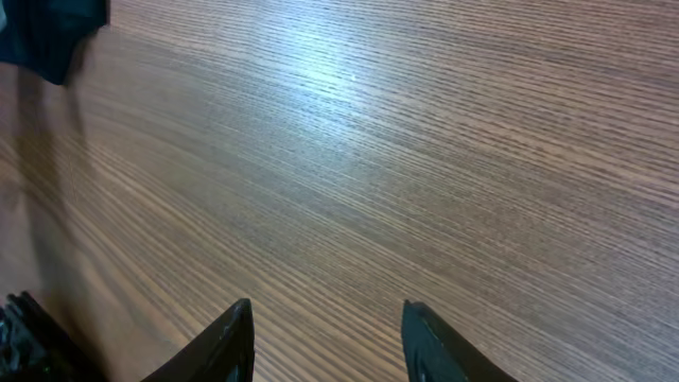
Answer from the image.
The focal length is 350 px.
<question>if the hand moves 0.4m straight ahead, does it still fall short of the garment near (44, 32)
True or false?</question>
<answer>false</answer>
<question>Lining up with the garment near (44, 32) — what's the left/right and up/down move for the gripper?</question>
<answer>0.307m left, 0.073m up</answer>
